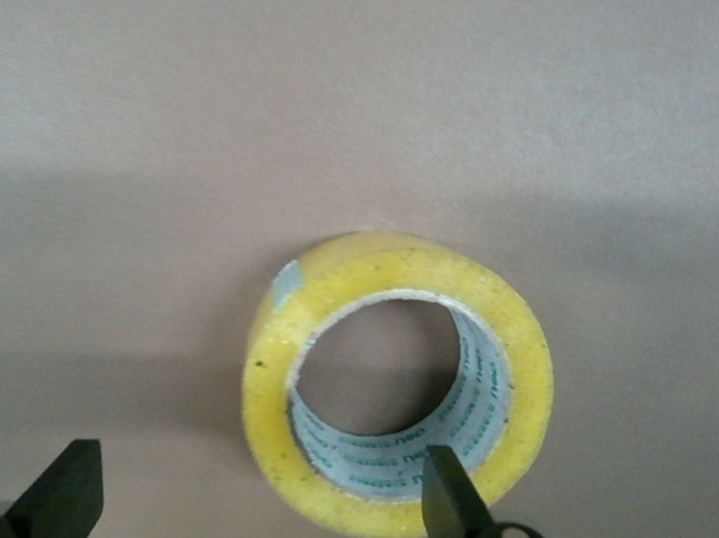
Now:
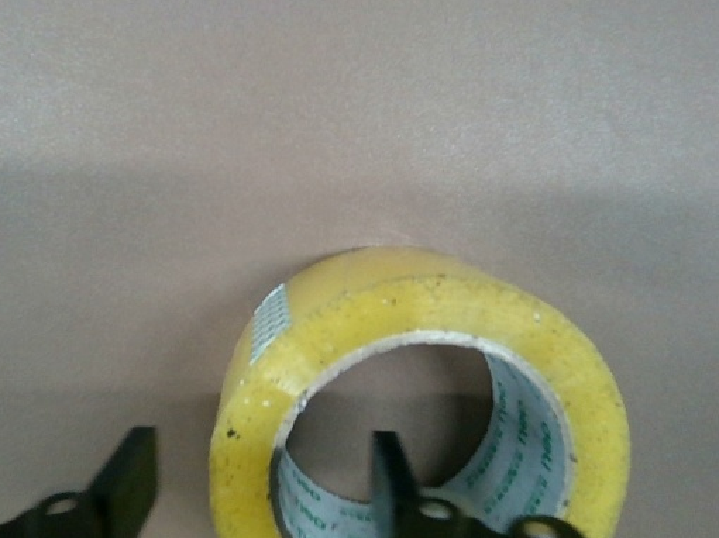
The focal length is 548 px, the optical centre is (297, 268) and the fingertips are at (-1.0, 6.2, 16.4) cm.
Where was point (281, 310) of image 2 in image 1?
[295, 274]
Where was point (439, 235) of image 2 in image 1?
[417, 222]
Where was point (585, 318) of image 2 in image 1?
[531, 287]
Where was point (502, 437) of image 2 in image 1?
[466, 380]
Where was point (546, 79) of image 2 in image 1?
[500, 100]
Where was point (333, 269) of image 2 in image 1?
[334, 246]
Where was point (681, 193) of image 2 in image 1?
[608, 190]
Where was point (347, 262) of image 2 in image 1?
[345, 241]
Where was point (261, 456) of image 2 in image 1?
[280, 382]
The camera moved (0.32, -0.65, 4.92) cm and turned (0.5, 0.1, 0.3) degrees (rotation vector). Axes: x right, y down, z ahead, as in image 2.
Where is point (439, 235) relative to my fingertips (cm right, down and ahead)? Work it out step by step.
Match in image 1: (417, 222)
Lens distortion: small
Corrected for the turn = (417, 222) rotated by (-0.5, -0.1, -0.3) degrees = (416, 226)
Disparity in x = 416 − 439 = -23 px
Pixels from centre = 416 − 297 = 119 px
Depth = (focal length × move right − pixels from centre × move ahead) / disparity = (548 × 0.32 − 119 × 4.92) / (-23) = (175.36 − 585.48) / (-23) = -410.12 / (-23) = 17.8 cm
Right of the camera = (x − centre x) × depth / focal length = (439 − 297) × 17.8 / 548 = 4.6 cm
Down from the camera = (y − centre y) × depth / focal length = (235 − 268) × 17.8 / 548 = -1.1 cm
Offset = (right, down, depth) − fingertips = (4.6, -1.1, 17.8) − (-1.0, 6.2, 16.4) = (5.6, -7.3, 1.4) cm
Would closing now pinch that exact spot? no
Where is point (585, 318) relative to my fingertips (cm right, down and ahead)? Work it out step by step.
Match in image 1: (531, 287)
Lens distortion: small
Corrected for the turn = (531, 287) rotated by (-0.5, -0.1, -0.3) degrees = (530, 291)
Disparity in x = 530 − 585 = -55 px
Pixels from centre = 530 − 297 = 233 px
Depth = (focal length × move right − pixels from centre × move ahead) / disparity = (548 × 0.32 − 233 × 4.92) / (-55) = (175.36 − 1146.36) / (-55) = -971 / (-55) = 17.7 cm
Right of the camera = (x − centre x) × depth / focal length = (585 − 297) × 17.7 / 548 = 9.3 cm
Down from the camera = (y − centre y) × depth / focal length = (318 − 268) × 17.7 / 548 = 1.6 cm
Offset = (right, down, depth) − fingertips = (9.3, 1.6, 17.7) − (-1.0, 6.2, 16.4) = (10.3, -4.6, 1.3) cm
Would closing now pinch that exact spot? no
